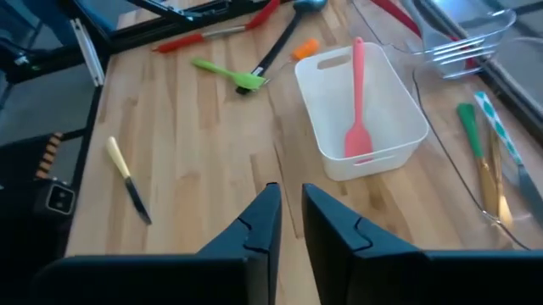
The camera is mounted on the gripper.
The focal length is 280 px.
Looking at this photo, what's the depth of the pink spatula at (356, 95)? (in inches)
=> ~16.7 inches
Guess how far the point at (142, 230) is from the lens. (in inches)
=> ~16.8 inches
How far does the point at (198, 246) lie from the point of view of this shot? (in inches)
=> ~15.7 inches
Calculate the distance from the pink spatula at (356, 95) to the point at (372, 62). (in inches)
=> ~2.7 inches
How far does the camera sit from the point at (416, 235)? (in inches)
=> ~13.8 inches
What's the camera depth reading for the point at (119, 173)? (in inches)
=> ~19.5 inches
